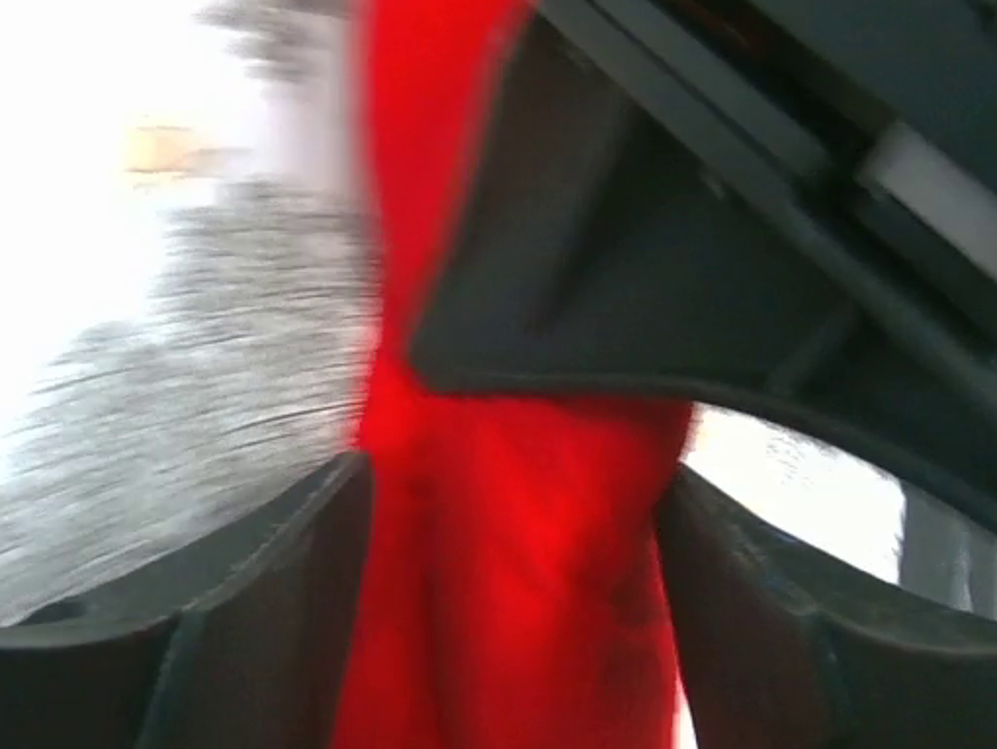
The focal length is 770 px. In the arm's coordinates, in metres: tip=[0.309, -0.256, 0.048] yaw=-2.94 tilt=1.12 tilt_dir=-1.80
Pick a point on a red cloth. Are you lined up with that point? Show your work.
Red cloth: pixel (507, 712)
Spot straight below the gripper: (509, 475)
Offset right in the picture ≈ -0.001 m
Offset up in the picture ≈ -0.045 m
Picture right, in the arm's axes = (cos(yaw), sin(yaw)) = (cos(-2.94), sin(-2.94)) = (-0.980, -0.200)
Picture up, in the arm's axes = (-sin(yaw), cos(yaw)) = (0.200, -0.980)
Move = offset right * picture right + offset up * picture up = -0.001 * (-0.980, -0.200) + (-0.045) * (0.200, -0.980) = (-0.008, 0.044) m
Goal = tip + move = (0.309, -0.256) + (-0.008, 0.044) = (0.301, -0.212) m
Length of the move = sqrt((-0.008)^2 + 0.044^2) = 0.045 m
Lined up (within 0.02 m)? 0.045 >= 0.02, so no
